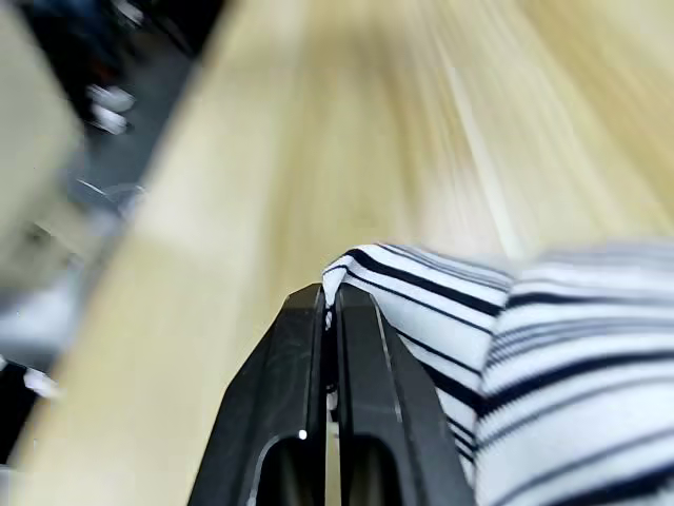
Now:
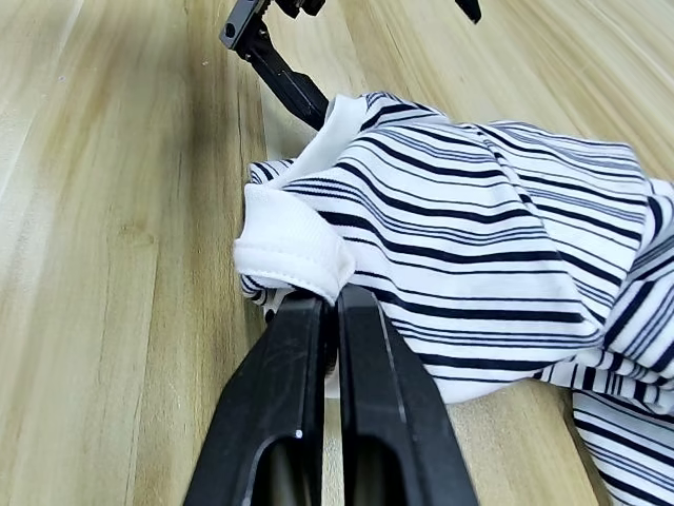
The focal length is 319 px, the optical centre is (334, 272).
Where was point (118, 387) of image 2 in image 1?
hidden
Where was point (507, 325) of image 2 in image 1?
out of view
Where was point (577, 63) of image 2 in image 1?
out of view
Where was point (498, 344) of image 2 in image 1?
out of view
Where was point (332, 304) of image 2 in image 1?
on the gripper
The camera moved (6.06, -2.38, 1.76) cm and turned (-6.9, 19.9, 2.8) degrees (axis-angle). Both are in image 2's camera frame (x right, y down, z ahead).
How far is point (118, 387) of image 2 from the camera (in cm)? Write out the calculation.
In image 1: hidden, so can't triangulate
Estimated depth ≈ 13.9 cm
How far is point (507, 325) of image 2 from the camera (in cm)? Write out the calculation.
In image 1: out of view, so can't triangulate
Estimated depth ≈ 12.1 cm
